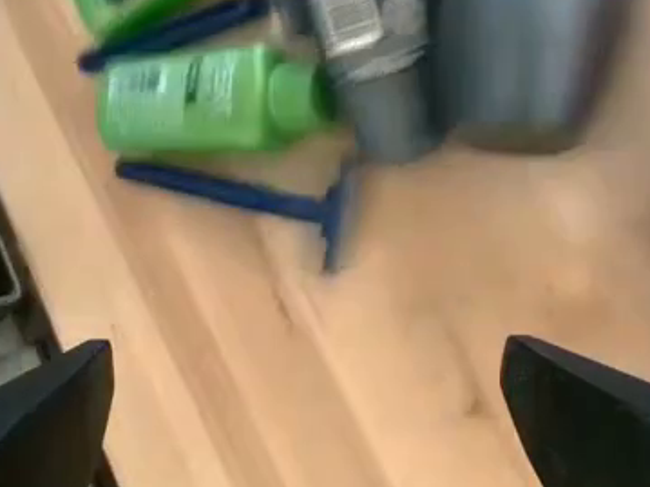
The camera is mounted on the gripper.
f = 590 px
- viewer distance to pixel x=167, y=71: 8.5in
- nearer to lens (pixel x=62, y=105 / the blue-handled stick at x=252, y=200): the blue-handled stick at x=252, y=200
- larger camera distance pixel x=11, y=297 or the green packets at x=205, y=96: pixel x=11, y=297
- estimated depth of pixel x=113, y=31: 9.3in
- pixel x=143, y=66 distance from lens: 8.7in
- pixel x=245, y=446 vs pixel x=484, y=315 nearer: pixel x=484, y=315
